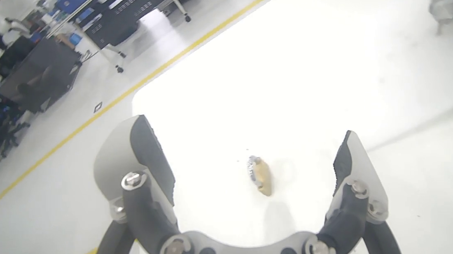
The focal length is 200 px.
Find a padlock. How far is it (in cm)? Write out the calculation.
Location: (259, 176)
Edge pixels: (253, 155), (268, 196)
Size in pixels = sqrt((268 - 253)^2 + (196 - 155)^2) = 44 px
Physical size: about 5.6 cm
Distance from the camera = focal length * physical size / size in pixels = 200 * 5.6 / 44 = 25.5 cm
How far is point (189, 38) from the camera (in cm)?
211.0
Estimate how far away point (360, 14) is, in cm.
36.1
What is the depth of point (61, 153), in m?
2.001
